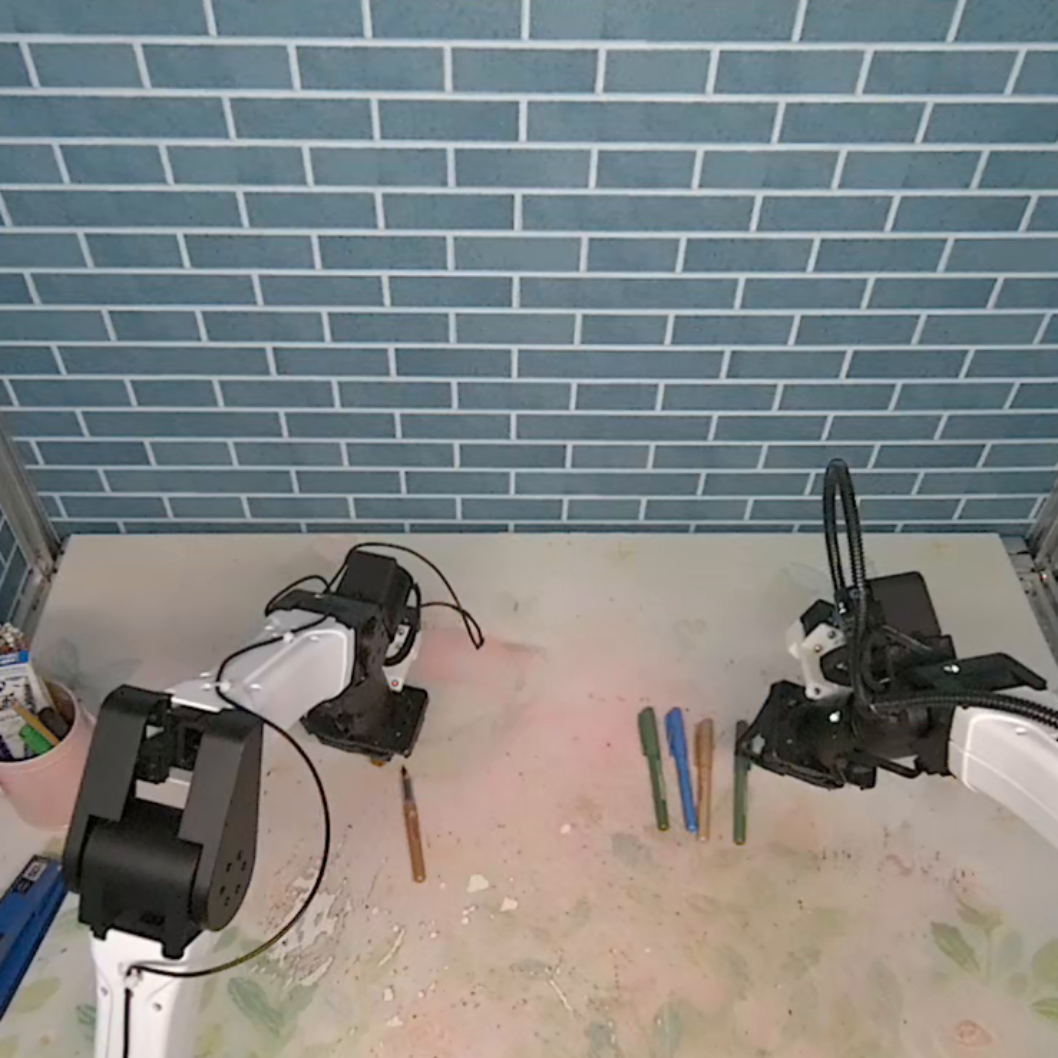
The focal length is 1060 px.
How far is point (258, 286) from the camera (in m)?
1.02
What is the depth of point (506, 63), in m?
0.86
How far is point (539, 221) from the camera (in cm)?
97.0
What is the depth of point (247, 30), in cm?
83.6
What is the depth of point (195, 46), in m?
0.85
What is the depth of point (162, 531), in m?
1.27
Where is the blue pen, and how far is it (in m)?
(674, 726), 1.068 m
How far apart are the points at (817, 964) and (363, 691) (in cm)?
45.9
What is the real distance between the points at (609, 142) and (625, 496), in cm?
41.6
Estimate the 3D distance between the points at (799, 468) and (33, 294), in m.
0.82
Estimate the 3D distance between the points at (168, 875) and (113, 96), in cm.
66.8
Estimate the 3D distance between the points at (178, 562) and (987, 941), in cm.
93.0
